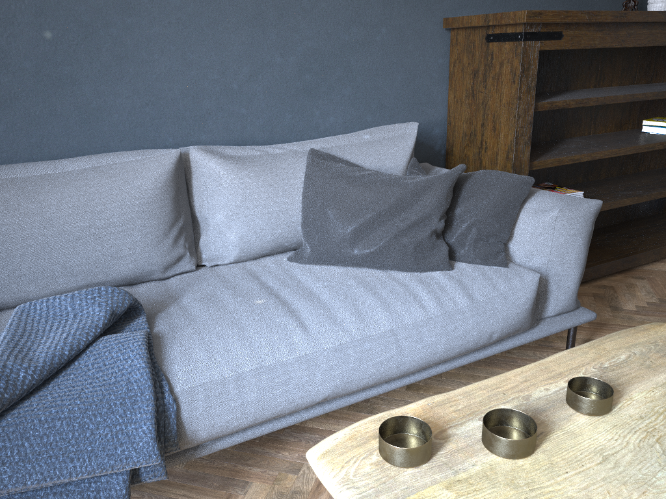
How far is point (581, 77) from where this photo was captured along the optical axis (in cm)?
280

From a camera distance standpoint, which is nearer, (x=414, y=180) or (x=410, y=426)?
(x=410, y=426)

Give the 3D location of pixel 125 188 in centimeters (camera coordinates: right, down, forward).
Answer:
(-59, -20, 163)

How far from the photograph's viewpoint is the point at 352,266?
1.75 metres

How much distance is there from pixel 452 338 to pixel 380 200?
46 centimetres

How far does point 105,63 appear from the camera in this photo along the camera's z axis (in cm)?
183

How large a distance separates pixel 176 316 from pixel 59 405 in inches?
15.6

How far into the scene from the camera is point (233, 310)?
152 centimetres

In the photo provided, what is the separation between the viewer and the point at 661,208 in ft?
11.3

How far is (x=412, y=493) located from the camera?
706 millimetres

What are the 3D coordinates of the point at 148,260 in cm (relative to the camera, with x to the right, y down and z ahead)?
(-54, 0, 168)

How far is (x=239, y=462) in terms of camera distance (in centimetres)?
158

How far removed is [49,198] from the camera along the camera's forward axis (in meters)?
1.54

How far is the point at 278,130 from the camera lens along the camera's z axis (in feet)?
7.14

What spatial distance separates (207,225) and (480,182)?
885mm

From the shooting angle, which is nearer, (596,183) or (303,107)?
(303,107)

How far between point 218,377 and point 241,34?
126 cm

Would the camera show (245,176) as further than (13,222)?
Yes

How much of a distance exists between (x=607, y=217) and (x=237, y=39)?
89.7 inches

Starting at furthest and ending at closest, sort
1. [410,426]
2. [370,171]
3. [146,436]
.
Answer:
[370,171], [146,436], [410,426]

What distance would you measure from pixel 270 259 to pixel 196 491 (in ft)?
2.41

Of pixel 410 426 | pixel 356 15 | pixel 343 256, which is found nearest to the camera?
pixel 410 426

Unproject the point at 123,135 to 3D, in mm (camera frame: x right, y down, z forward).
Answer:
(-696, -410, 1919)
